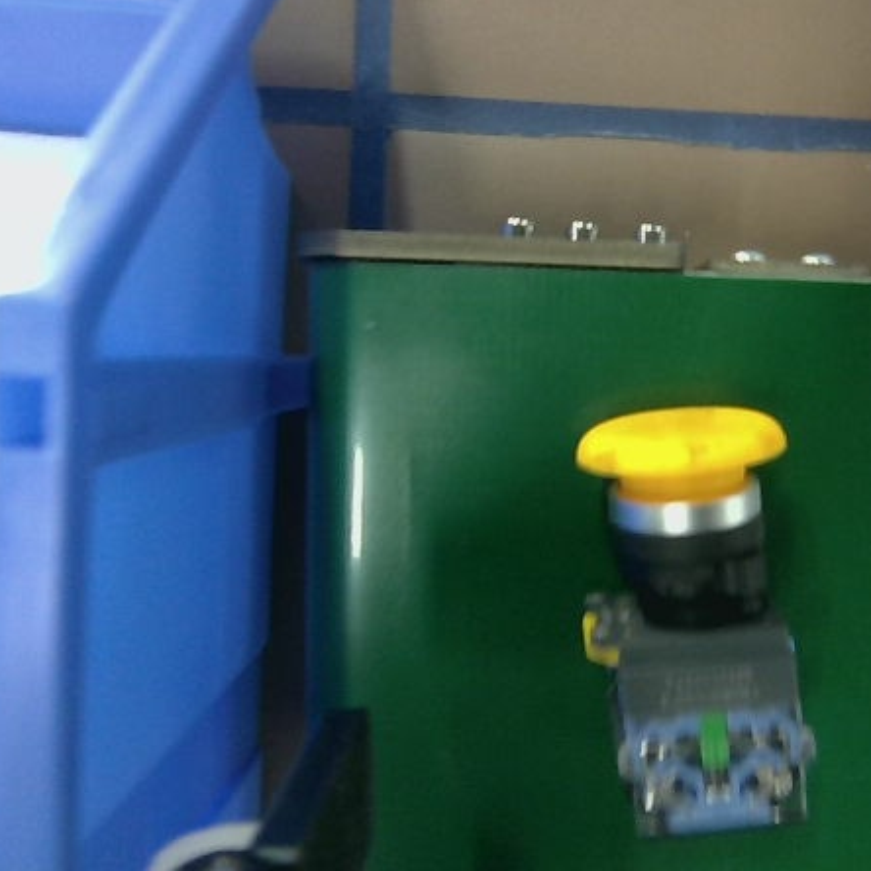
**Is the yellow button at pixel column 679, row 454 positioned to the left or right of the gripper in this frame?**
From the hand's current position, the yellow button at pixel column 679, row 454 is to the right.

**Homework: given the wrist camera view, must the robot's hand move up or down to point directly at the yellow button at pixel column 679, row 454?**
In my own camera frame, to point at the yellow button at pixel column 679, row 454 I have to go up.

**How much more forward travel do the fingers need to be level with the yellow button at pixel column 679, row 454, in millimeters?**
The fingertips would draw level with the yellow button at pixel column 679, row 454 after a forward move of 24mm.

